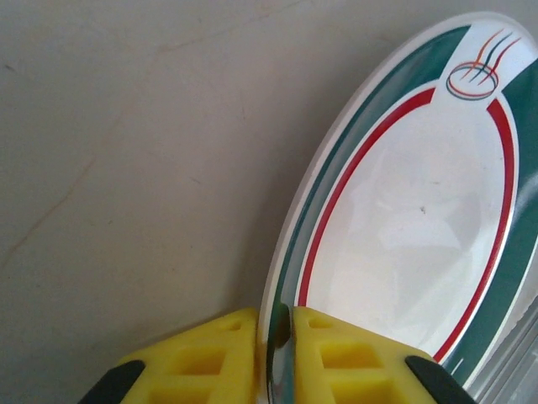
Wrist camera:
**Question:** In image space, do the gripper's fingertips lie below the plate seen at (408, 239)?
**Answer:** Yes.

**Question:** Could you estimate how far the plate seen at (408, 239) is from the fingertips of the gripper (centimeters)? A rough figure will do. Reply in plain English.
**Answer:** Roughly 7 cm.

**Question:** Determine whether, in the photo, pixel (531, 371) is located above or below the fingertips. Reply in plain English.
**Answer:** In the photo, pixel (531, 371) is below the fingertips.

